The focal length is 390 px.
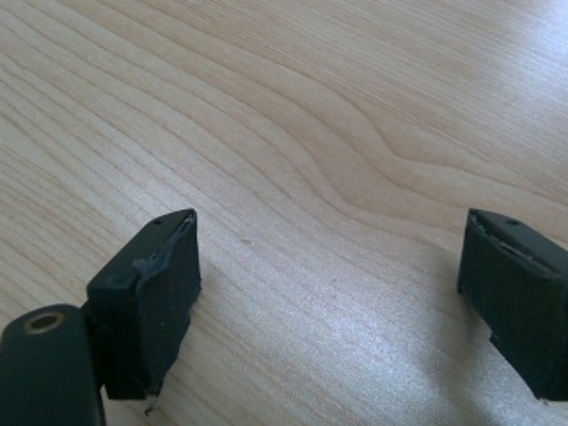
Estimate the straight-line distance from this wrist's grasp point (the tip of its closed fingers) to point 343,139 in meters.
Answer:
0.039

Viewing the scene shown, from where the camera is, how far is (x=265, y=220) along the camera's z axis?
0.388 ft

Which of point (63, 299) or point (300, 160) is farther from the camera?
point (300, 160)

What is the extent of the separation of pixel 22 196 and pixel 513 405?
152mm

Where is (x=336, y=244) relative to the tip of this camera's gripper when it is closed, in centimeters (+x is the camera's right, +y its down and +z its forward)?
(0.3, 0.3, 0.3)

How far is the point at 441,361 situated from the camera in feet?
0.326

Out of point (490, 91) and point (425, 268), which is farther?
point (490, 91)

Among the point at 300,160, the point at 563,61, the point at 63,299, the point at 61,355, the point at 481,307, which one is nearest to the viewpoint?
the point at 61,355

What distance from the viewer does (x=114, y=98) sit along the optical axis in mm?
142

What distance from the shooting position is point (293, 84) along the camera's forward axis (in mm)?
145

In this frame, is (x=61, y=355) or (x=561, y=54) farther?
(x=561, y=54)

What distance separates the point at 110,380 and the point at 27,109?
11.5 cm

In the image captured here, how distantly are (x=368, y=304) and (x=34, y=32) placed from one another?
16.7 cm

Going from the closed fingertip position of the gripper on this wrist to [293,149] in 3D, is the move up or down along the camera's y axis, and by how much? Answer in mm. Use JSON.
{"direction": "up", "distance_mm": 28}

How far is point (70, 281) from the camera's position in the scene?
0.110 meters

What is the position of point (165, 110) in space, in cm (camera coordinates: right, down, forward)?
(-4.2, -3.6, 13.9)

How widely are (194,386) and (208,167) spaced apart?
6.6cm

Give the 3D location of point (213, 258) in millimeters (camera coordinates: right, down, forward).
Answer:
(-20, 13, 113)

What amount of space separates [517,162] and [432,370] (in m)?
0.077

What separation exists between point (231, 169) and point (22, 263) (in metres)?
0.066

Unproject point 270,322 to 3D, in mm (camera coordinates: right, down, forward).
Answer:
(-3, 29, 104)

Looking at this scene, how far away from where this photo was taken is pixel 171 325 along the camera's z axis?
7.6 centimetres

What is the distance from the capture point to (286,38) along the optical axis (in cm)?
15.7

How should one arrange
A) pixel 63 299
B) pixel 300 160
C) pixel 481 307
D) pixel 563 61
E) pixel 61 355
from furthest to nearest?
pixel 563 61 > pixel 300 160 > pixel 63 299 > pixel 481 307 > pixel 61 355

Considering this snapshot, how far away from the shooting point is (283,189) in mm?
124

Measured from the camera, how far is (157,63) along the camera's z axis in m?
0.151

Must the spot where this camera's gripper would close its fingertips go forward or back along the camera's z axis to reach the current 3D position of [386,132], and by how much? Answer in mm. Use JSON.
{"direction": "forward", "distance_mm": 22}
